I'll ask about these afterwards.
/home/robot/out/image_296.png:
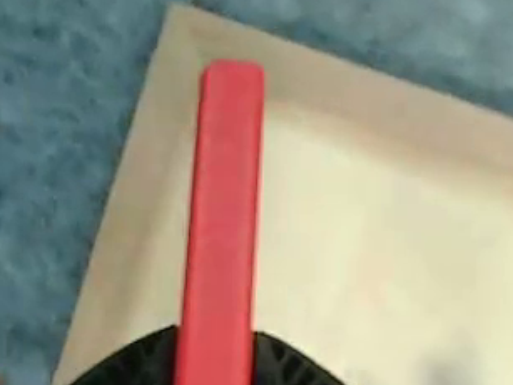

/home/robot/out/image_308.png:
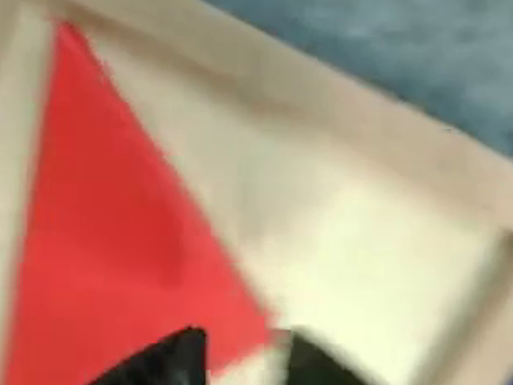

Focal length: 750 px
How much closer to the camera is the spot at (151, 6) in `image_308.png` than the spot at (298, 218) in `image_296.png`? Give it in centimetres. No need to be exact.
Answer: 2cm
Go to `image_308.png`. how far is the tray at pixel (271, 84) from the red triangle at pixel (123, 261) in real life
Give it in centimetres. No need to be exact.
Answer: 4cm
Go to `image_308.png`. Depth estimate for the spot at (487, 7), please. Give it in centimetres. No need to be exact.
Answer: 13cm
